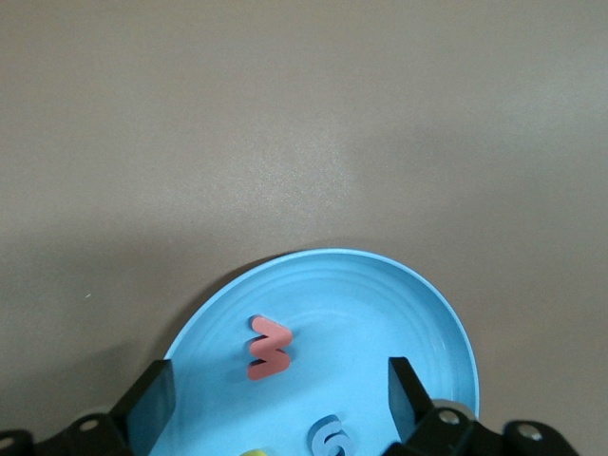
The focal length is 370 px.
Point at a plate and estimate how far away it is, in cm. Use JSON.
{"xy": [380, 313], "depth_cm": 23.2}
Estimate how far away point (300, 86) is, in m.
0.226
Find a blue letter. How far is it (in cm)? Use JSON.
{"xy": [330, 438], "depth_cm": 22.0}
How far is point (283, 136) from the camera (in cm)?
22.3
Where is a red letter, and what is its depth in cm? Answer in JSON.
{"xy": [268, 348], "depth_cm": 21.1}
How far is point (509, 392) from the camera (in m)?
0.268
